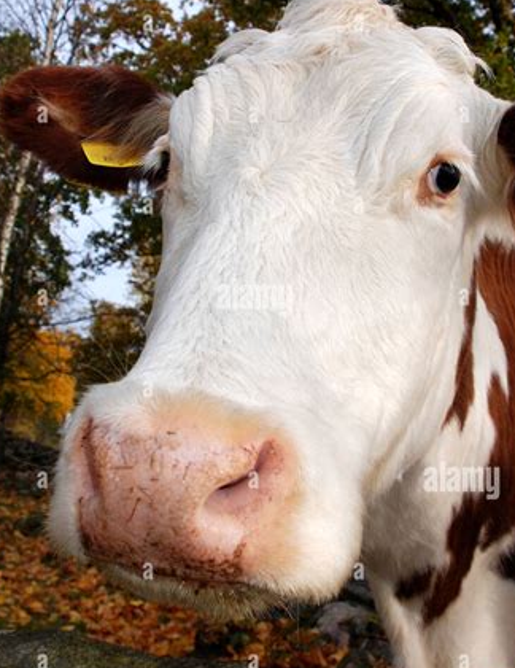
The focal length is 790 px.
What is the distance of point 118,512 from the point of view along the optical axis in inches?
59.4

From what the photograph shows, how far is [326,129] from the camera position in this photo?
2362 mm

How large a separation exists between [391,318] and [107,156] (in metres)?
1.92

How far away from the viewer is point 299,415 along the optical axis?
5.67 ft

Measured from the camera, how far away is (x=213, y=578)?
1.53 meters

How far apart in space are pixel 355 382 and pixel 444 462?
1160 millimetres

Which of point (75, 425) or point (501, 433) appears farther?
point (501, 433)

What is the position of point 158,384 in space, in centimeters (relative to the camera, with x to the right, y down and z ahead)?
(-20, 10, 160)

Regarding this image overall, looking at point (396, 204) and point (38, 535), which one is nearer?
point (396, 204)

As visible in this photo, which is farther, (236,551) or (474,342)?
(474,342)

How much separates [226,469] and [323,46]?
1757 mm

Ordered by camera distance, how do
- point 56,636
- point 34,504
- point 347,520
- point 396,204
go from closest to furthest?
point 347,520 → point 396,204 → point 56,636 → point 34,504

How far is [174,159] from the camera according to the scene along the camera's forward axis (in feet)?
8.50

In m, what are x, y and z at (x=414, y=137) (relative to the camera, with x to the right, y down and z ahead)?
(0.47, -0.59, 2.38)

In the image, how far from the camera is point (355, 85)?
2510mm

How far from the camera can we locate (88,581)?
10.6 metres

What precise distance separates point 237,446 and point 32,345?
2237 cm

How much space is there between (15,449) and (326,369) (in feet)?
69.8

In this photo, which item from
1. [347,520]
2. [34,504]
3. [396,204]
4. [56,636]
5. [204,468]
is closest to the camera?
[204,468]

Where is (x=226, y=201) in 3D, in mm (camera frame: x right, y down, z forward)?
(-85, -364, 2174)

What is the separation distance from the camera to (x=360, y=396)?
204cm

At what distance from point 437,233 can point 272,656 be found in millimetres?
5477

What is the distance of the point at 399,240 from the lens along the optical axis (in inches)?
90.5
